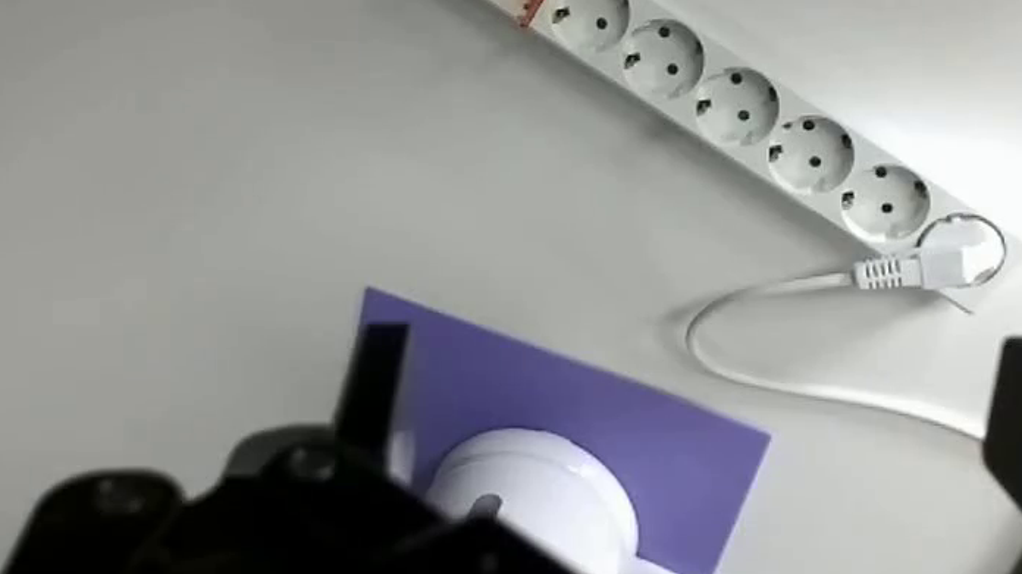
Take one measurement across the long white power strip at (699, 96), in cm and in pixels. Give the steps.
Actual span ≈ 4.3 cm
Opposite edges: (680, 127), (729, 50)
Span in pixels = √((729 - 680)² + (127 - 50)²) = 91 px
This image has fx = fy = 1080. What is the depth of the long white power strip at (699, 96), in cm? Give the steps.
Distance from the camera = focal length × actual span / span in pixels = 1080 × 4.3 / 91 = 51.0 cm
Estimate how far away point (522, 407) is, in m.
0.668
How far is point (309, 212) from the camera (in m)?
0.659
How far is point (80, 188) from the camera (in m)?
0.701
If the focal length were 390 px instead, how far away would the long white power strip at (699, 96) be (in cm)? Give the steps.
Distance from the camera = focal length × actual span / span in pixels = 390 × 4.3 / 91 = 18.4 cm
